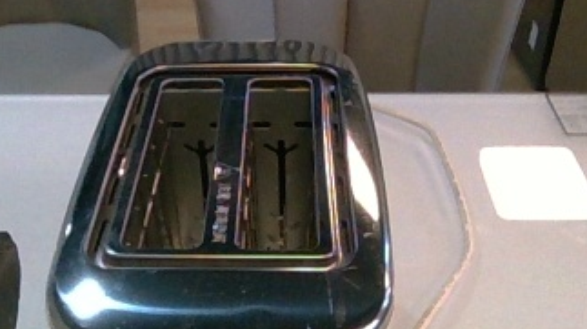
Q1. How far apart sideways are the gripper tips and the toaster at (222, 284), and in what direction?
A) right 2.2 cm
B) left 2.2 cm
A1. B)

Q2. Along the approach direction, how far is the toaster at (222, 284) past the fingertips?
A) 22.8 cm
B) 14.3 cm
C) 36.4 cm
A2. B)

